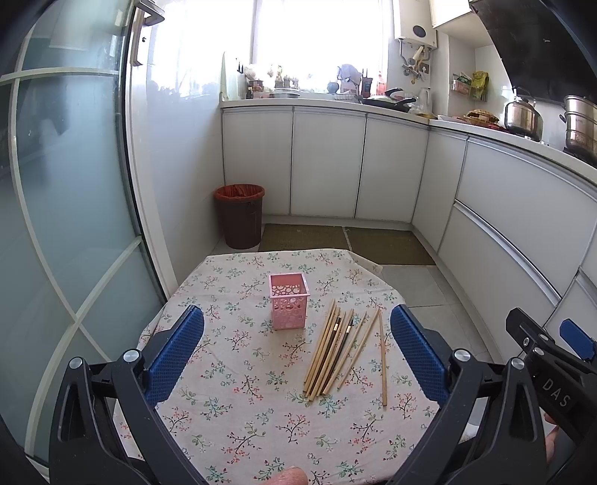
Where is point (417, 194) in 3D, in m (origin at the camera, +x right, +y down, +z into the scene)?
(0.746, -0.314, 1.289)

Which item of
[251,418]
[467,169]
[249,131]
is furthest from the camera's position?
[249,131]

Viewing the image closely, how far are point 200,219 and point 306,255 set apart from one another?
1.952 feet

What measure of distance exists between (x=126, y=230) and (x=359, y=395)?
0.56 metres

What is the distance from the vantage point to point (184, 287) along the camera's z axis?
22.30 inches

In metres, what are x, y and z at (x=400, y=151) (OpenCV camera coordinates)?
(0.588, -0.535, 1.160)

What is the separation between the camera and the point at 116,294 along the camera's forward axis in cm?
33.9

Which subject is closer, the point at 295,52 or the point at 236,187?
the point at 236,187

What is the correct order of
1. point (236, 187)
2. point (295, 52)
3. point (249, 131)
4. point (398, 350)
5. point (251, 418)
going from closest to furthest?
point (251, 418), point (398, 350), point (249, 131), point (236, 187), point (295, 52)

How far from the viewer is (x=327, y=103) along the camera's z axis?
104.1 centimetres

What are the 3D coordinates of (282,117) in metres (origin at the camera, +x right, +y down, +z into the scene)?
(-0.087, -0.676, 1.095)

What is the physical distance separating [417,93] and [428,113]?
278 mm

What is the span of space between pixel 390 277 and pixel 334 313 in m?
0.64

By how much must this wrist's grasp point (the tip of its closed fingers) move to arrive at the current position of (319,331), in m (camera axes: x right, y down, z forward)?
(0.045, 0.153, 0.342)

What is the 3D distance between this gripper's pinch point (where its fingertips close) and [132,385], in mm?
98

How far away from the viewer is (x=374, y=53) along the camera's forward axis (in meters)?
1.32

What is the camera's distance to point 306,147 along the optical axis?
118.1cm

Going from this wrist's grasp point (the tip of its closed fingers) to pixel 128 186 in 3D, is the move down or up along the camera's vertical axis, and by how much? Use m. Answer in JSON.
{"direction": "up", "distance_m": 0.153}

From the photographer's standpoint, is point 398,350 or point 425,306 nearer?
point 398,350

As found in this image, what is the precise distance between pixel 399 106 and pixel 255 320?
1.35 metres

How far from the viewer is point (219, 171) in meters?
1.18

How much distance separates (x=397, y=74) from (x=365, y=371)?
194.3cm

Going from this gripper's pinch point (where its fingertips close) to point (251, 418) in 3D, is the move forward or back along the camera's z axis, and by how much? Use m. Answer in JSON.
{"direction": "forward", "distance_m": 0.166}

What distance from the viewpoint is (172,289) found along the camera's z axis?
0.56m

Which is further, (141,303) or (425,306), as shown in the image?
(425,306)

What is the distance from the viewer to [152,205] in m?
0.46

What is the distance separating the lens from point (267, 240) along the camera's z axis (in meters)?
1.29
